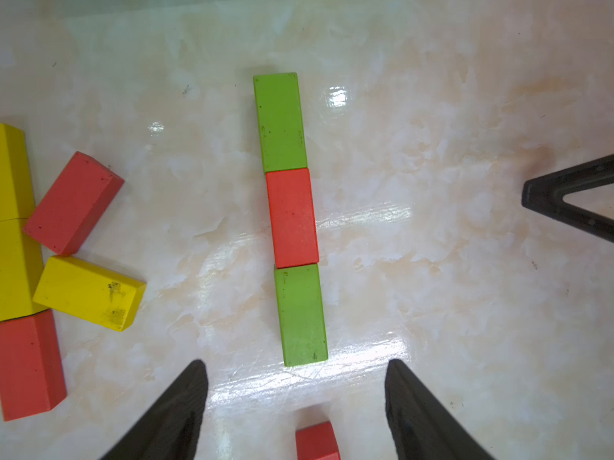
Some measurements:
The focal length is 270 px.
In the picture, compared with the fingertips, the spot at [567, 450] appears lower.
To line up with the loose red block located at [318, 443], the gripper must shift right.
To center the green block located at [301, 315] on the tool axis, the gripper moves 0.2 cm to the right and 4.3 cm down.
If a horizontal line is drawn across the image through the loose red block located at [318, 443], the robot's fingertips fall above it.
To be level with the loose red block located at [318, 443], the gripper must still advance 3.7 cm.
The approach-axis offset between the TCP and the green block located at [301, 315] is 6.8 cm.
